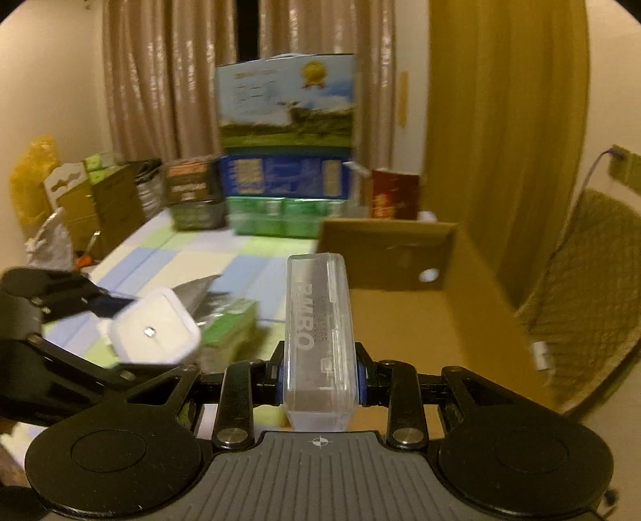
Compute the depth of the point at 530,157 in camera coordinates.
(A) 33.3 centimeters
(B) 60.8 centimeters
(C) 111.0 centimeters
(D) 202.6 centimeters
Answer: B
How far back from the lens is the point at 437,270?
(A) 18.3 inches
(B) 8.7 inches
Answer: A
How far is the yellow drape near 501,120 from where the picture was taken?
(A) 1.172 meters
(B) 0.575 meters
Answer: B
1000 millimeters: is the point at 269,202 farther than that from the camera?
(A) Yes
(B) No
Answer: B
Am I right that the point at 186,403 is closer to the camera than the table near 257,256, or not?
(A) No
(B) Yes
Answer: B
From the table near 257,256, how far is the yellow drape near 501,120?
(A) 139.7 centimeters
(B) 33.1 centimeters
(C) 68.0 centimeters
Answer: C
